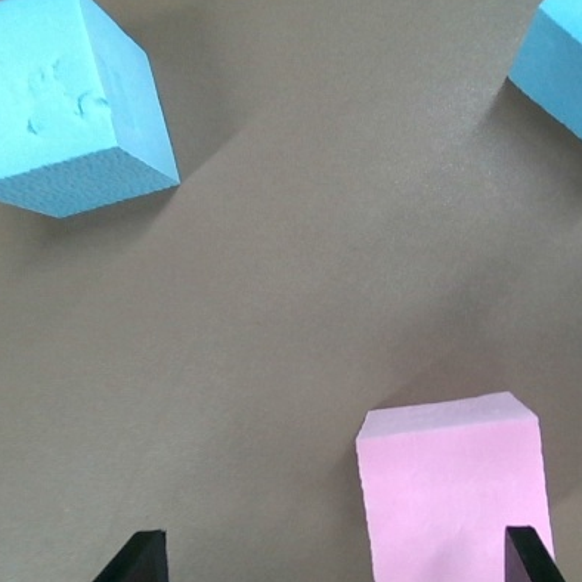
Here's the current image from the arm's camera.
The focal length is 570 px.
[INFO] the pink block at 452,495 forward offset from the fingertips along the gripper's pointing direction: 31 millimetres
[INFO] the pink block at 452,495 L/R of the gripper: right
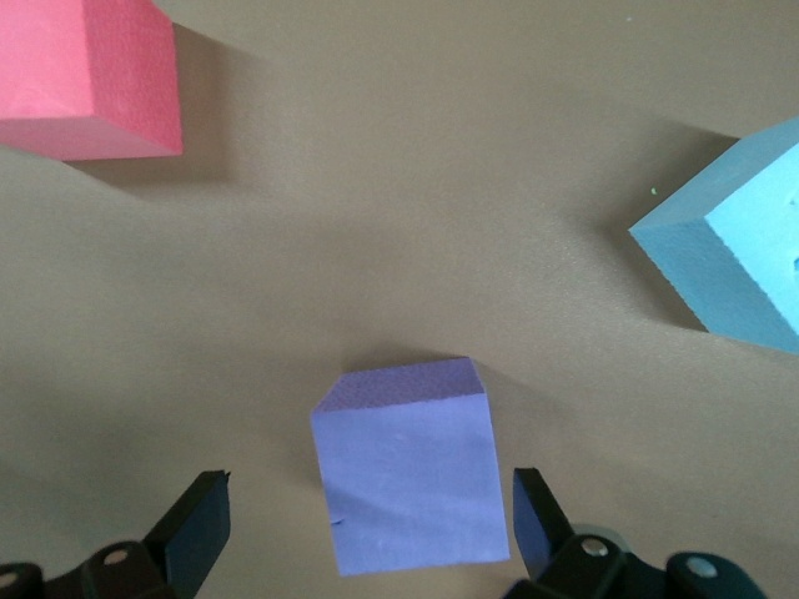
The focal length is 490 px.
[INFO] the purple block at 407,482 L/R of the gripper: right
